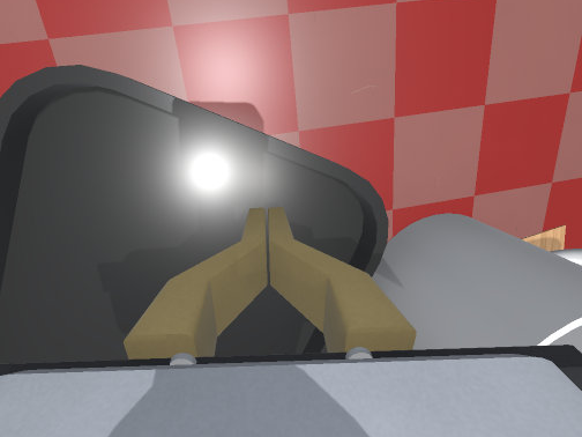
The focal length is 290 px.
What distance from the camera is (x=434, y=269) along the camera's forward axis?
0.131 metres

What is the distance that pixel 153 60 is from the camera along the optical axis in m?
0.109

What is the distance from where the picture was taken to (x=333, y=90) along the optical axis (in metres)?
0.128

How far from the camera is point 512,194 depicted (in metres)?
0.168

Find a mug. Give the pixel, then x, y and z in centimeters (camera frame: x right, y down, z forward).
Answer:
[517, 301], at (7.3, 2.6, 10.3)

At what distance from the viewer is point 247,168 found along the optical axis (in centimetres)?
12.8

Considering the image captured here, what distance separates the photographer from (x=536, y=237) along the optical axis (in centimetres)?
18.2

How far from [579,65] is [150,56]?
0.653 ft

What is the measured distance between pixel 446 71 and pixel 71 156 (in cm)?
16.8

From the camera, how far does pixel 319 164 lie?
0.393 ft

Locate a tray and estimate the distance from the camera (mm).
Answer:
[134,219], 125 mm

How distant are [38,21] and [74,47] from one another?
14 mm

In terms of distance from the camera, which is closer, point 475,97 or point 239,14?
point 239,14

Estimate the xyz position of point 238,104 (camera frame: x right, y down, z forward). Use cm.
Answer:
(-2.3, -5.0, 12.1)

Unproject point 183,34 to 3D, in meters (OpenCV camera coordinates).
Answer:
(-0.043, -0.073, 0.108)

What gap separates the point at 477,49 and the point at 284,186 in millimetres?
107

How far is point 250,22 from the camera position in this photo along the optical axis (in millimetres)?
112
